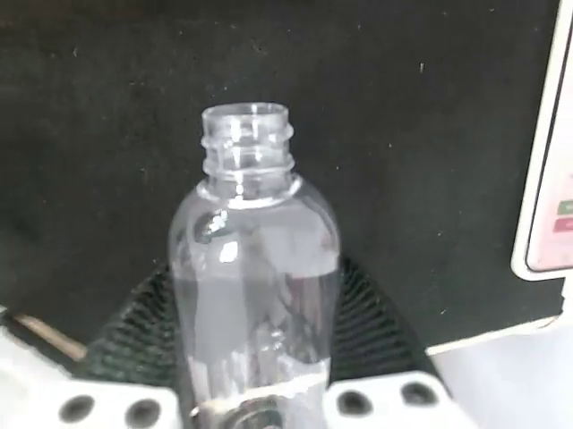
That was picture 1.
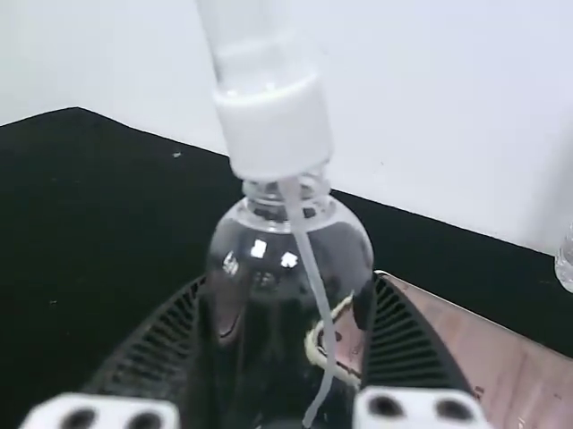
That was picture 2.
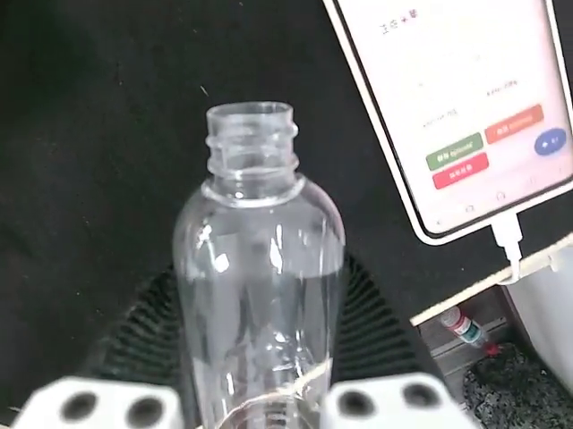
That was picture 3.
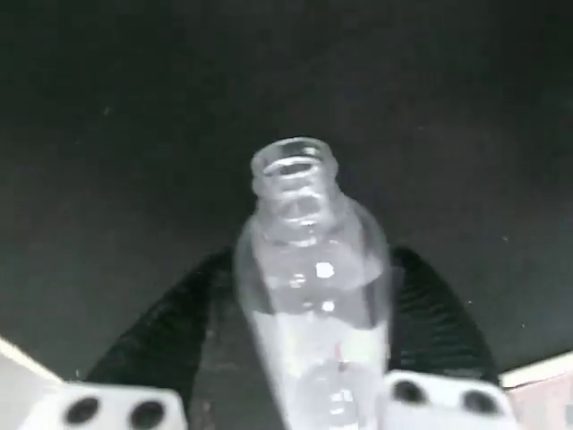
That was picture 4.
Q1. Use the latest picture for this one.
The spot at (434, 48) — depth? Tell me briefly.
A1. Looks like 10.5 cm.

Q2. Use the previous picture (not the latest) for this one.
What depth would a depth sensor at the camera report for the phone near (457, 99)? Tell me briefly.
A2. Estimated at 16.2 cm.

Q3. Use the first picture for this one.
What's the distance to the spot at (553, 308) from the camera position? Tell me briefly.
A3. Around 23.0 cm.

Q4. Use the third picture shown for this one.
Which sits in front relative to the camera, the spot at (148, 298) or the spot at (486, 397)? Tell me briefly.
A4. Should be the spot at (148, 298).

